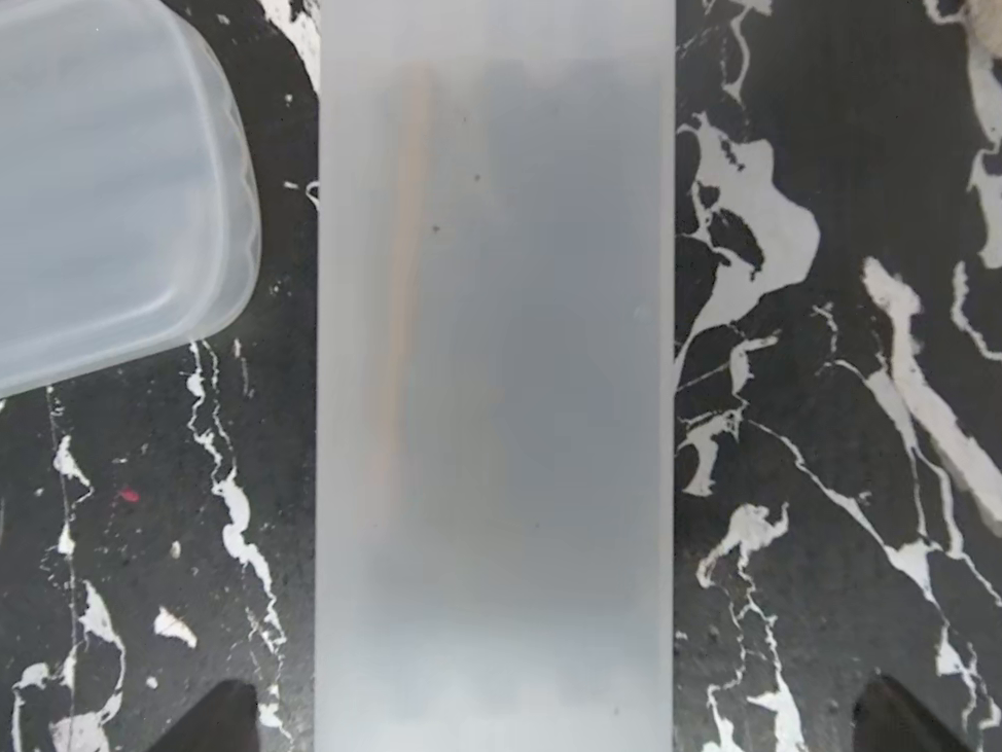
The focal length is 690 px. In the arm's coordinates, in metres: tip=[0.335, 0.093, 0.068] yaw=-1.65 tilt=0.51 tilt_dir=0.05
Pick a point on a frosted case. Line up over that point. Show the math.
Frosted case: pixel (494, 336)
Going straight down, the gripper lands at: (573, 630)
Offset right in the image ≈ -0.015 m
Offset up in the image ≈ 0.049 m
Image right, in the arm's axes = (cos(yaw), sin(yaw)) = (cos(-1.65), sin(-1.65)) = (-0.079, -0.997)
Image up, in the arm's axes = (-sin(yaw), cos(yaw)) = (0.997, -0.079)
Move = offset right × image right + offset up × image up = -0.015 × (-0.079, -0.997) + 0.049 × (0.997, -0.079) = (0.050, 0.011) m
Target = tip + move = (0.335, 0.093) + (0.050, 0.011) = (0.385, 0.104) m
Length of the move = √(0.050² + 0.011²) = 0.051 m
Lined up to begin with (within 0.02 m)? 0.051 ≥ 0.02, so no
